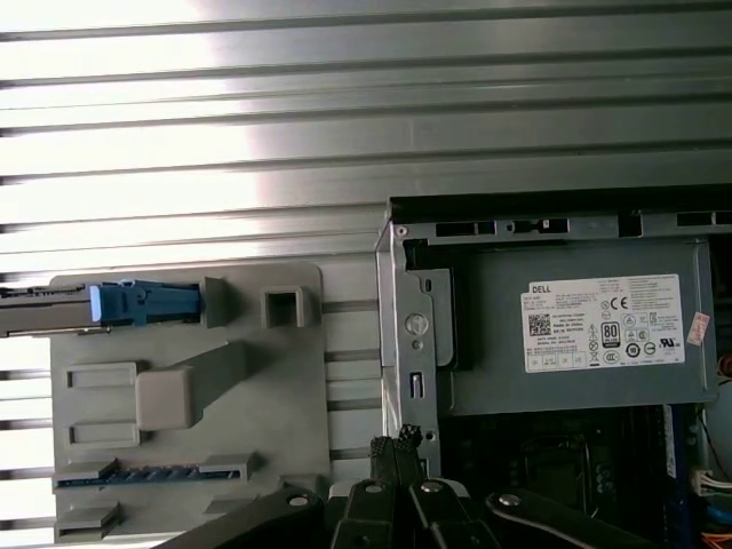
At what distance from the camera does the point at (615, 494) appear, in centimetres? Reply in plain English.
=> From the lens, the point at (615, 494) is about 34.6 cm away.
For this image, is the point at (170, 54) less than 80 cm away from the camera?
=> Yes
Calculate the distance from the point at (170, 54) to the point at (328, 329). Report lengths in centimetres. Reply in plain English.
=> In the real scene, the point at (170, 54) and the point at (328, 329) are separated by 26.1 cm, point to point.
